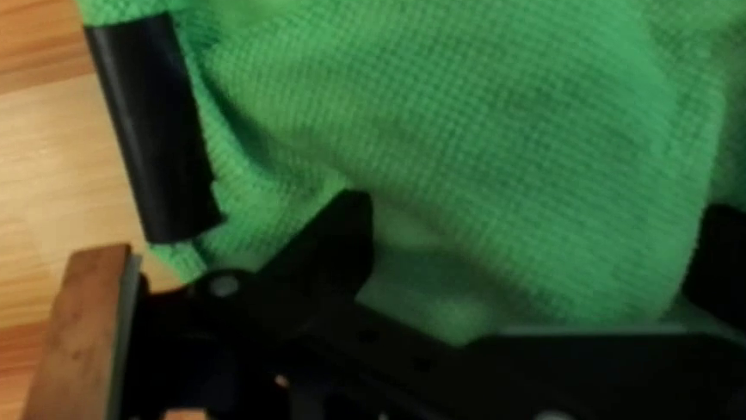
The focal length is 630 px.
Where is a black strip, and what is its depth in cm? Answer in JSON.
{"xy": [155, 127], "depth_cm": 14.2}
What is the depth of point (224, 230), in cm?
15.5
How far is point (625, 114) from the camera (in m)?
0.131
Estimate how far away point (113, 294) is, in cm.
10.0
